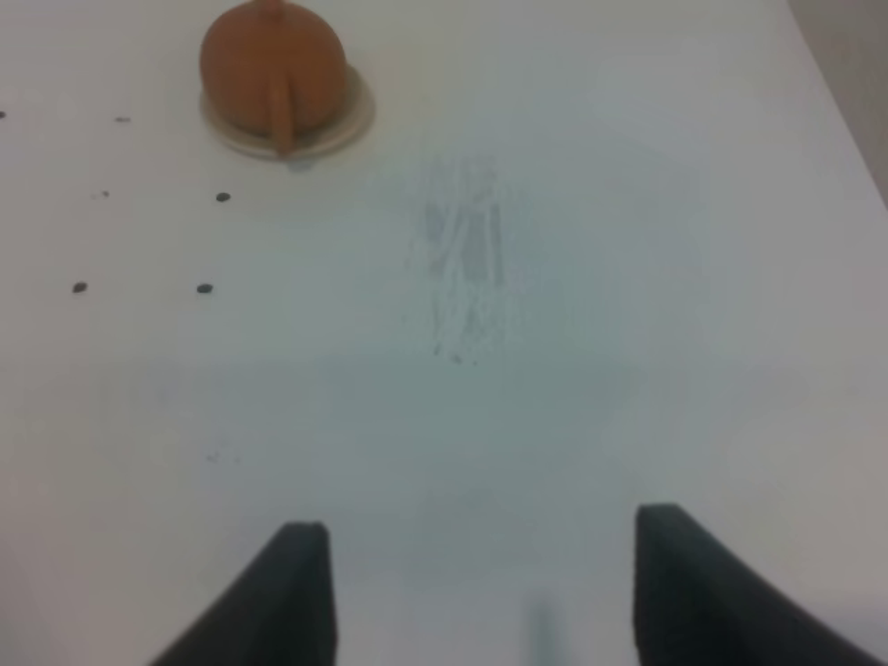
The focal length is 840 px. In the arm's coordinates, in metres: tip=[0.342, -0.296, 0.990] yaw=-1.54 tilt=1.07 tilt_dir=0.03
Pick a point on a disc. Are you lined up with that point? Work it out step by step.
Disc: pixel (357, 117)
Spot straight below the gripper: below the picture
Gap right in the picture ≈ -0.044 m
Gap up in the picture ≈ 0.386 m
Picture right, in the arm's axes = (cos(yaw), sin(yaw)) = (cos(-1.54), sin(-1.54)) = (0.031, -1.000)
Picture up, in the arm's axes = (-sin(yaw), cos(yaw)) = (1.000, 0.031)
Move = gap right × picture right + gap up × picture up = -0.044 × (0.031, -1.000) + 0.386 × (1.000, 0.031) = (0.385, 0.056) m
Target = tip + move = (0.342, -0.296) + (0.385, 0.056) = (0.727, -0.240) m
Length of the move = √(0.385² + 0.056²) = 0.389 m
Lined up (within 0.02 m)? 0.389 ≥ 0.02, so no
